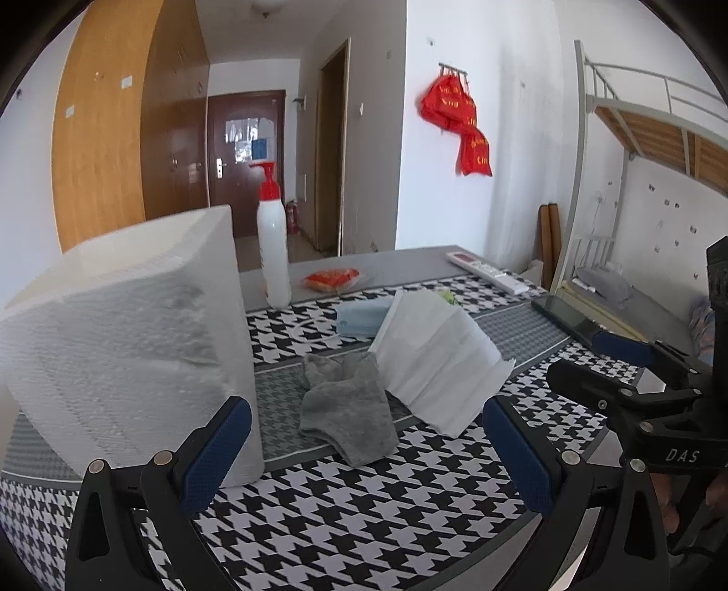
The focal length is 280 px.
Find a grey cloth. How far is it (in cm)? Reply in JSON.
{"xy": [345, 409], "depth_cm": 20.5}
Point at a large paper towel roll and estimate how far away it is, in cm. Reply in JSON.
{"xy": [125, 348], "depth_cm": 8.8}
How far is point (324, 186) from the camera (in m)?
2.544
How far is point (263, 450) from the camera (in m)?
0.190
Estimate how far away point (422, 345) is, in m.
0.249
